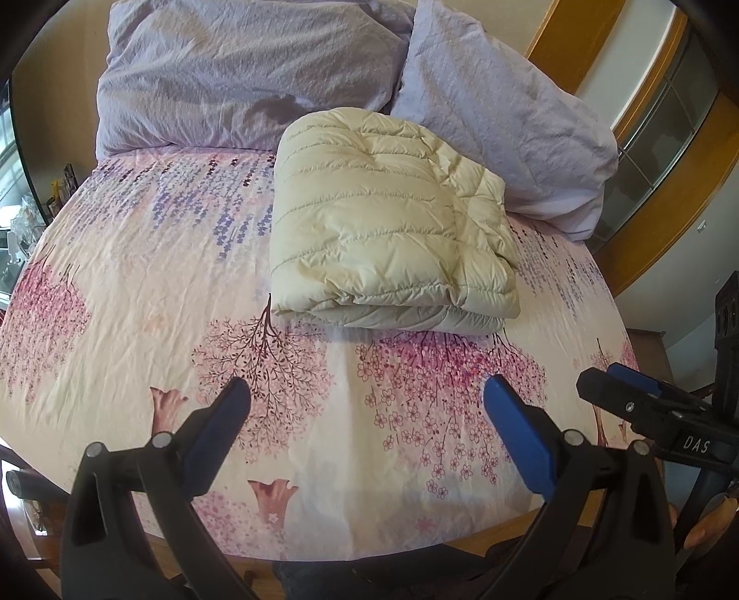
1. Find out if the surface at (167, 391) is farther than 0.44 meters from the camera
No
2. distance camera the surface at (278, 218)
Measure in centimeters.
25.3 centimeters
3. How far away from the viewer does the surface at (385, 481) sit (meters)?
0.212 meters
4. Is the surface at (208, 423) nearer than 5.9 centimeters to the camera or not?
No
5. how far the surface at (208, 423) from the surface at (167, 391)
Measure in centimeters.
17.8 centimeters
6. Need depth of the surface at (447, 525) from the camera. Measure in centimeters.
19.7 centimeters
